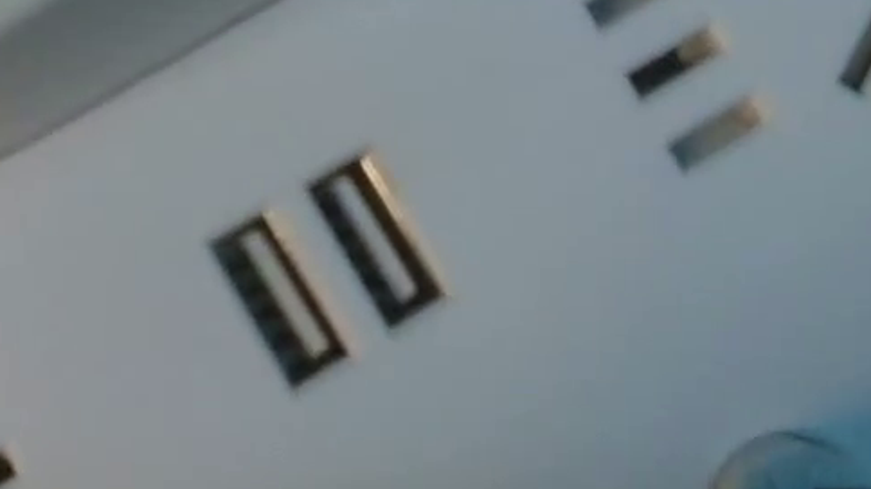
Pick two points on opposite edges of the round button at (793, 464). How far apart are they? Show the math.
True size: about 1.1 cm
Edge pixels: (711, 483), (846, 453)
Size in pixels = sqrt((846 - 711)^2 + (483 - 453)^2) = 138 px
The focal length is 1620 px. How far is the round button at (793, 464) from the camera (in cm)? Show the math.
Depth = focal length * true size / size in pixels = 1620 * 1.1 / 138 = 12.9 cm
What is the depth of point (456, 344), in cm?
12.3
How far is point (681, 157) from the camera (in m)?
0.125
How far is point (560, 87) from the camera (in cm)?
12.4
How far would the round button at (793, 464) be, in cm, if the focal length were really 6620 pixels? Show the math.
Depth = focal length * true size / size in pixels = 6620 * 1.1 / 138 = 52.8 cm
